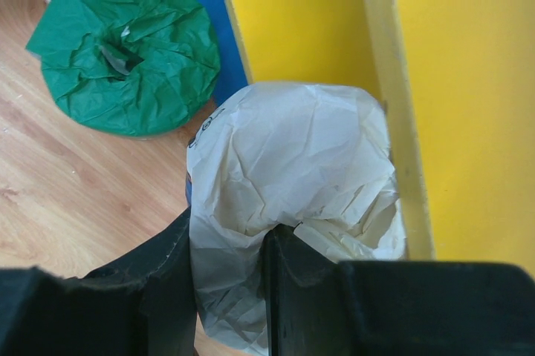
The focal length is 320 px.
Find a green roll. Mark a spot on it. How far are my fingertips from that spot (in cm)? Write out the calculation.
Where the fingertips would meet: pixel (233, 214), depth ≈ 14.9 cm
Green roll: pixel (128, 51), depth ≈ 21.0 cm
Forward = object depth − fingertip depth = 21.0 − 14.9 = 6.1 cm
Right of the fingertips ≈ -7.2 cm
Down from the fingertips ≈ -10.1 cm
Distance = √(forward² + right² + down²) = √(6.1² + (-7.2)² + (-10.1)²) = 13.8 cm
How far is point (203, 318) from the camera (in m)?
0.125
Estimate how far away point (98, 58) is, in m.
0.202
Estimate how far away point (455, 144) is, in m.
0.104
